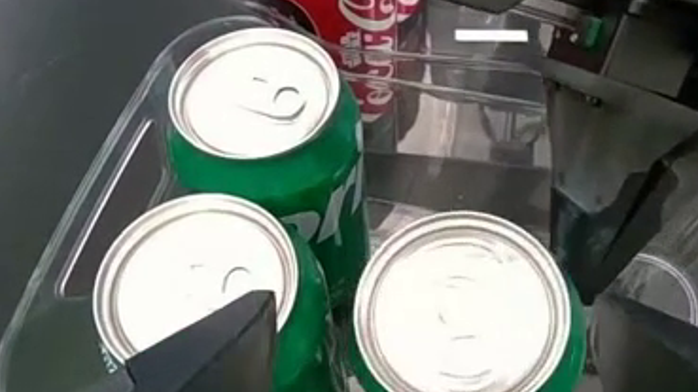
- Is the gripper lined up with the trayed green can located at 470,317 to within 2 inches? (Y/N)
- Y.
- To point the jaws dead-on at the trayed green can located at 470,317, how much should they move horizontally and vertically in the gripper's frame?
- Right 0.5 inches, down 0.8 inches.
